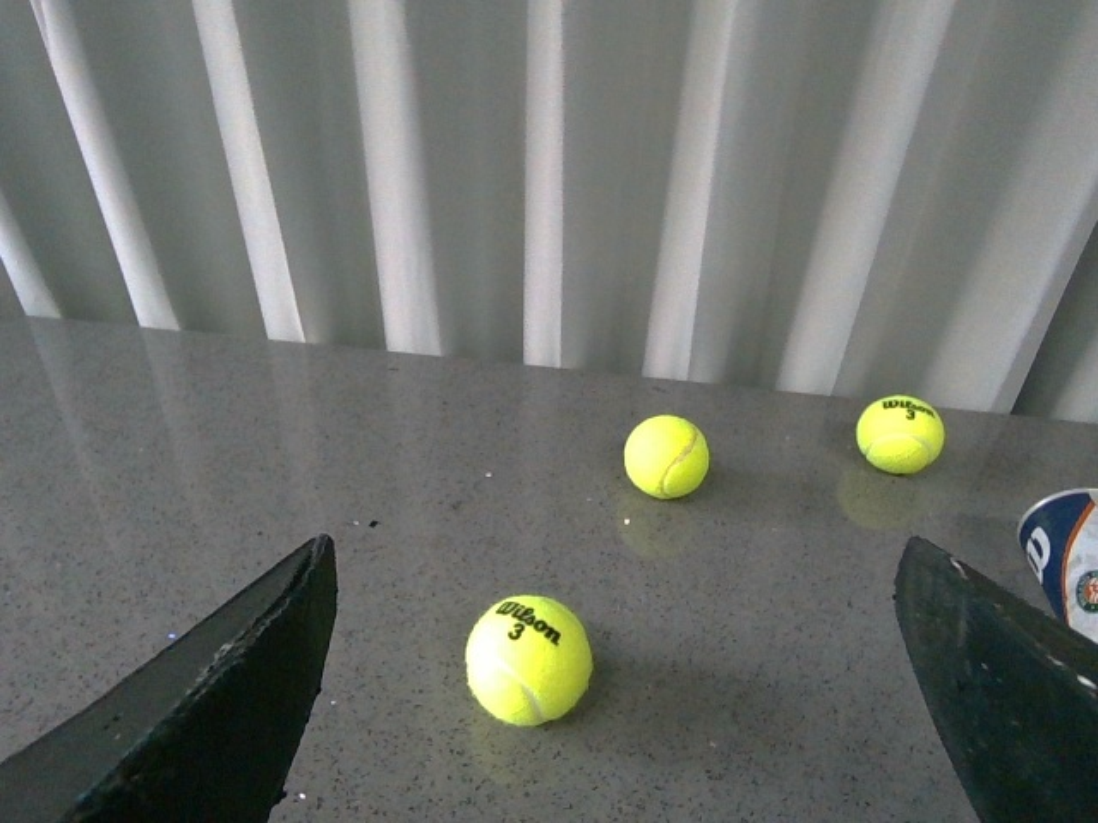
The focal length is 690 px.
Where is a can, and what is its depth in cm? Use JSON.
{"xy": [1057, 530], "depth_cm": 40.2}
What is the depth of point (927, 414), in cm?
58.6
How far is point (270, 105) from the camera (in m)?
0.64
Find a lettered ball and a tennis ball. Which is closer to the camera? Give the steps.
Lettered ball: pixel (901, 432), depth: about 57.6 cm
Tennis ball: pixel (527, 650), depth: about 34.5 cm
Compare the depths: 34.5 < 57.6
Answer: tennis ball
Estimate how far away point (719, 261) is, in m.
0.66
